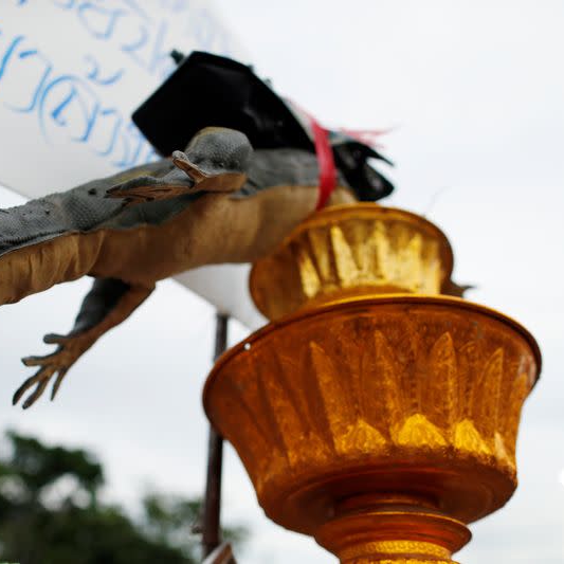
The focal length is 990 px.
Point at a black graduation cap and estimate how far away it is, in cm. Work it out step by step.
Pixel: (244, 114)
Endpoints: (160, 87), (393, 188)
Apparent size = √((393 − 160)² + (188 − 87)²) = 254 px
Actual size ≈ 21.9 cm
Distance from the camera = focal length × actual size / apparent size = 990 × 21.9 / 254 = 85.4 cm
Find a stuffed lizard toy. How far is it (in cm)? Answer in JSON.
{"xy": [129, 222], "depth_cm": 72.1}
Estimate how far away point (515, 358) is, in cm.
77.3
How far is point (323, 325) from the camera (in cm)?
75.7
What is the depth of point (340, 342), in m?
0.750
